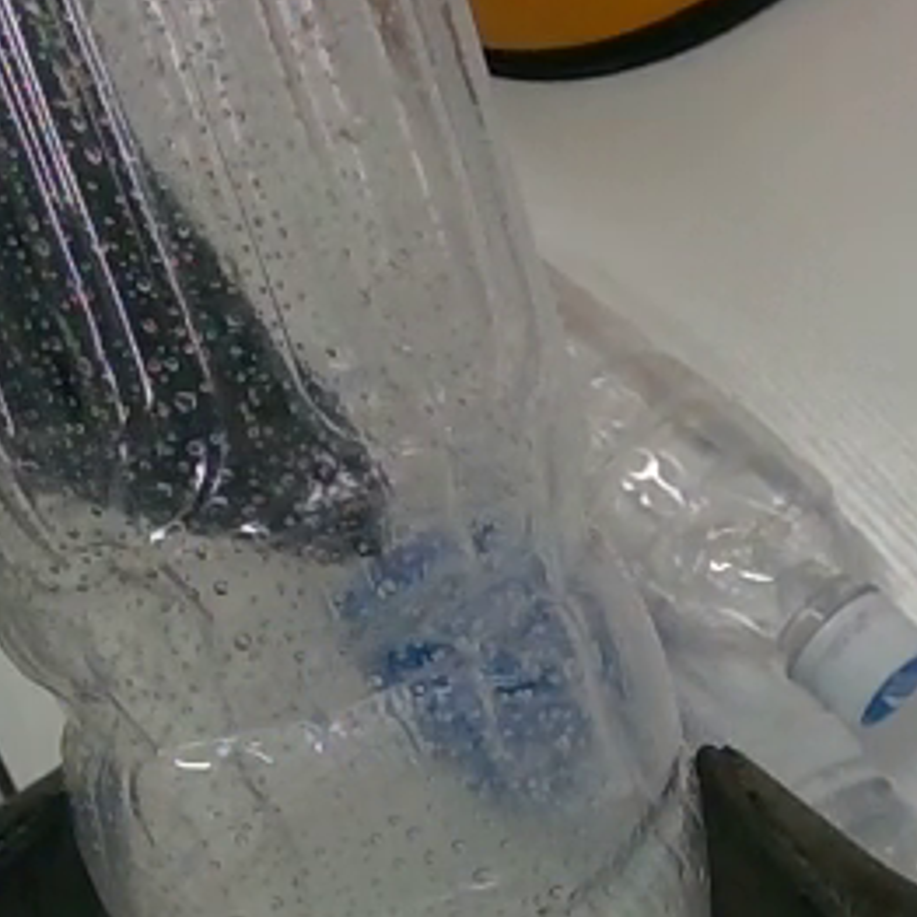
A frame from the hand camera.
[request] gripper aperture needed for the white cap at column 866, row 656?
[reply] 2.9 cm
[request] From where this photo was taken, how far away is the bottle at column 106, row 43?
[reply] 11.0 cm
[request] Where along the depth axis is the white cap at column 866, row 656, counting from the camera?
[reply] 33.8 cm
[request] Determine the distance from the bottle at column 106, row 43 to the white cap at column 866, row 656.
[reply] 26.7 cm
